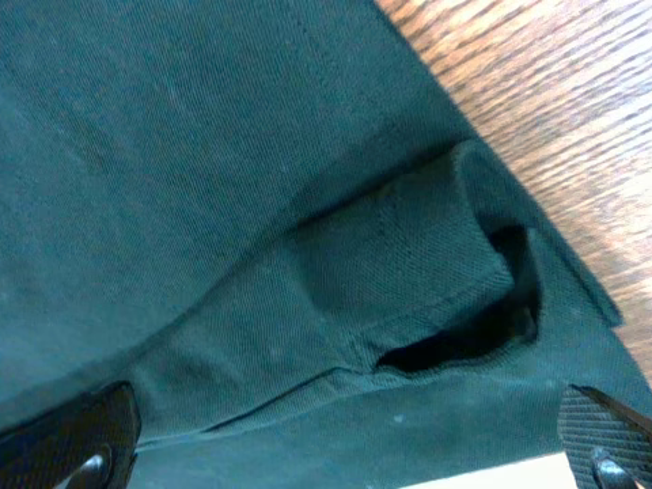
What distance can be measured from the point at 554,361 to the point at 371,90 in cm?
9.3

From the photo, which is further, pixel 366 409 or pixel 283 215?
pixel 366 409

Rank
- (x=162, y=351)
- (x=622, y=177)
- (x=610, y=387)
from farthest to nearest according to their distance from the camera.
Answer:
(x=162, y=351) → (x=610, y=387) → (x=622, y=177)

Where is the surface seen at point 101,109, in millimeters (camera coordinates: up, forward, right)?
(39, 130, -64)

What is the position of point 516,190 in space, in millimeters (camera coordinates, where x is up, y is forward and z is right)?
(14, 109, 49)

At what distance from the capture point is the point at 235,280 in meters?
0.15

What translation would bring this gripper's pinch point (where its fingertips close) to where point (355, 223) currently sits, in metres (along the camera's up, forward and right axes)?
(0.040, 0.030, 0.001)

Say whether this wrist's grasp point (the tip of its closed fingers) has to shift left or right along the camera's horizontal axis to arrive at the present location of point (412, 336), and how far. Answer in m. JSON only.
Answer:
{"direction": "right", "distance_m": 0.019}

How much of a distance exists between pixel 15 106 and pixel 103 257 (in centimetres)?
5.2

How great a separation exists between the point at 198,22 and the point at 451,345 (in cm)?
11.3

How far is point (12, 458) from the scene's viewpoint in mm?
64

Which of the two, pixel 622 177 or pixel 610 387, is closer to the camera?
pixel 622 177

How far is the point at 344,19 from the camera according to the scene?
0.10 metres

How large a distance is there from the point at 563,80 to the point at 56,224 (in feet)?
0.53

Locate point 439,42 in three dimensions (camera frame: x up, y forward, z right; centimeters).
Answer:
(4.7, 10.1, 2.7)

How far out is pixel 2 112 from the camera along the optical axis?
139 mm

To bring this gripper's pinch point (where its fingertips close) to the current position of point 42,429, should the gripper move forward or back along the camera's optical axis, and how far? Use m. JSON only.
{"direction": "back", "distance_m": 0.022}

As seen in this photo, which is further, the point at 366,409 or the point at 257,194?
the point at 366,409

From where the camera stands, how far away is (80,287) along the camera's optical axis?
167 millimetres

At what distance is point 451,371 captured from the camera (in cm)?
13.5

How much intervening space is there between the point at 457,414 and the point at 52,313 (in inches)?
6.20

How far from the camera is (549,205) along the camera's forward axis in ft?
0.37

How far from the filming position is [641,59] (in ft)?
0.30

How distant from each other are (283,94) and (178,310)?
3.48 inches

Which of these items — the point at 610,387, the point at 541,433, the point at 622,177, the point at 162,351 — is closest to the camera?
the point at 622,177

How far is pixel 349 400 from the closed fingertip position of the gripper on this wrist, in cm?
6.8

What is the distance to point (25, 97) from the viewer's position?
0.440 ft
